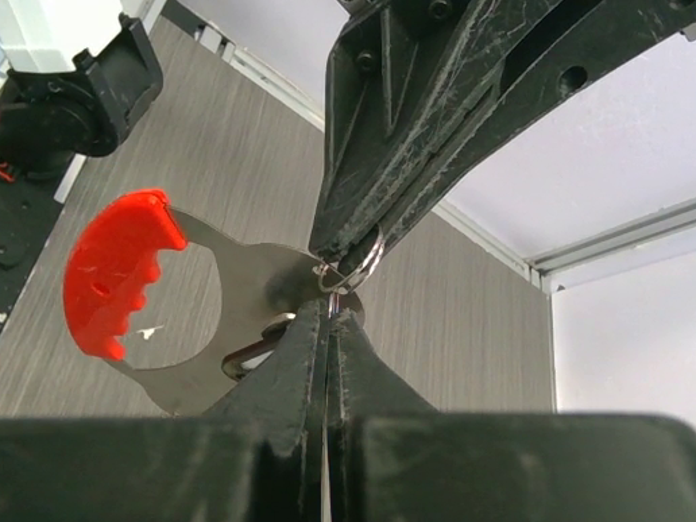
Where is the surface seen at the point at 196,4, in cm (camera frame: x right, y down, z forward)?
(-17.8, -30.0, 67.3)

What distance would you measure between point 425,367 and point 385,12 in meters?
0.56

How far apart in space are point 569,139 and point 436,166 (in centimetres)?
68.9

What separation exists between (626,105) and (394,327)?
0.40m

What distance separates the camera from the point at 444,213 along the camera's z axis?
2.782ft

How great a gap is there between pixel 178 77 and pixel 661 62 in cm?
53.5

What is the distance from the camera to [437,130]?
15.3 centimetres

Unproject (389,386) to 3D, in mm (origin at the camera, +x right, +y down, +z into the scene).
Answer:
(6, 20, 93)

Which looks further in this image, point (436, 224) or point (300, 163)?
point (436, 224)

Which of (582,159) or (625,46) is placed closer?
(625,46)

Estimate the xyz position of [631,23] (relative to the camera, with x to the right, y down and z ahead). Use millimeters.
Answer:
(74, -62, 151)

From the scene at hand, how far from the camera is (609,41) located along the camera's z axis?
0.506 ft

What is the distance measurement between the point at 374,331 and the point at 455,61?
0.52m

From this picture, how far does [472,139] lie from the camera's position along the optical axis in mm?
159

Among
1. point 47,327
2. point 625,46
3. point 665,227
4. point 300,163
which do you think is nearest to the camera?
point 625,46

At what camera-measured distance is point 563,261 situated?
98.0cm

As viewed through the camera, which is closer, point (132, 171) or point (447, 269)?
point (132, 171)

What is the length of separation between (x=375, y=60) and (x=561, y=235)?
2.753 ft

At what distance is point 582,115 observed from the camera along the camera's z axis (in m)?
0.74

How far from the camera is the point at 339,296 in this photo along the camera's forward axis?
16.0cm

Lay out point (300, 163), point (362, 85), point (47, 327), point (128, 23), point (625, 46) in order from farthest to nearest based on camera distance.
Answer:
point (300, 163)
point (47, 327)
point (128, 23)
point (362, 85)
point (625, 46)

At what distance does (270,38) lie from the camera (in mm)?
699

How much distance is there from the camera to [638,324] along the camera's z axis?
0.85 metres
